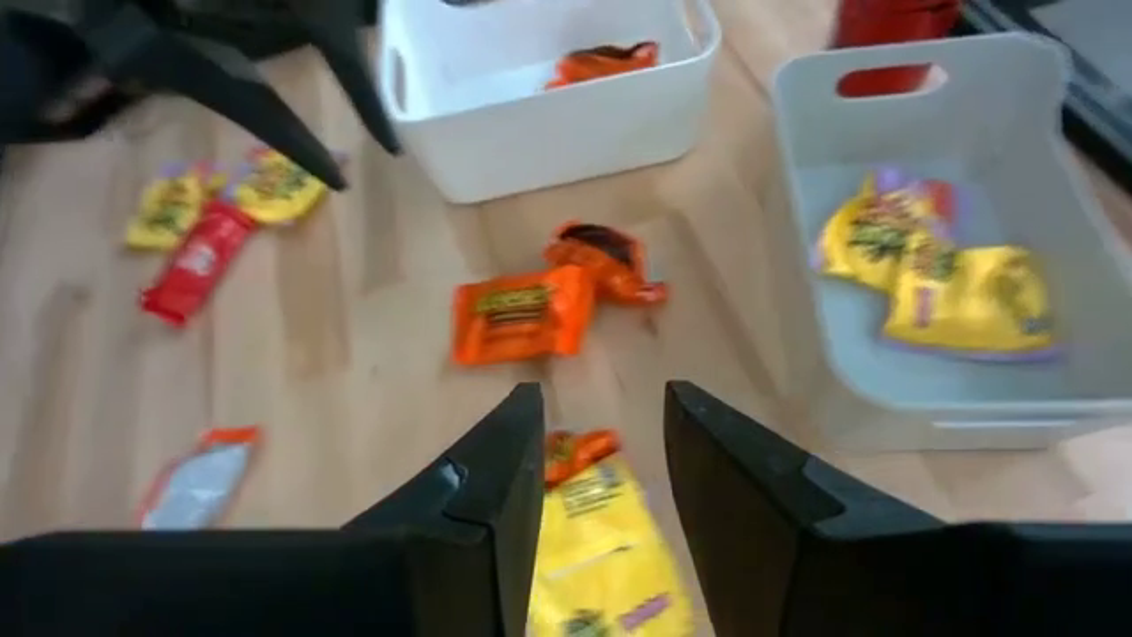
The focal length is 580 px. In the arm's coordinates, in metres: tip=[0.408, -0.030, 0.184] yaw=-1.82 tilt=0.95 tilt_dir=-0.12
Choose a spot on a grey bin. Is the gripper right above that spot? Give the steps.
Grey bin: at (938, 266)
Where the gripper would land: (659, 570)
Gap right in the picture ≈ 0.156 m
Gap up in the picture ≈ 0.138 m
Picture right, in the arm's axes = (cos(yaw), sin(yaw)) = (cos(-1.82), sin(-1.82)) = (-0.247, -0.969)
Picture up, in the arm's axes = (-sin(yaw), cos(yaw)) = (0.969, -0.247)
Move = gap right · picture right + gap up · picture up = 0.156 · (-0.247, -0.969) + 0.138 · (0.969, -0.247) = (0.095, -0.185) m
Target = tip + move = (0.408, -0.030) + (0.095, -0.185) = (0.503, -0.215) m
Distance to move = √(0.095² + (-0.185)²) = 0.208 m
Lined up (within 0.02 m)? 0.208 ≥ 0.02, so no
